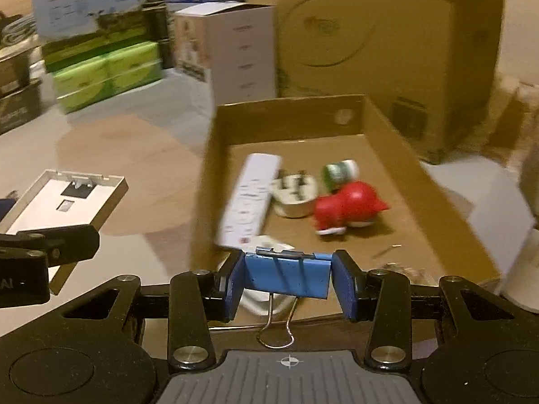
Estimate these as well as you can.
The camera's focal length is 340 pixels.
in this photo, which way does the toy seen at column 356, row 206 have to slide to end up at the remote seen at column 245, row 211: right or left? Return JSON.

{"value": "left"}

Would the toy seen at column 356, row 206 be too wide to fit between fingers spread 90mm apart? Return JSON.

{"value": false}

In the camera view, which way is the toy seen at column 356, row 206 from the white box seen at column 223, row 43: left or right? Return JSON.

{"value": "right"}

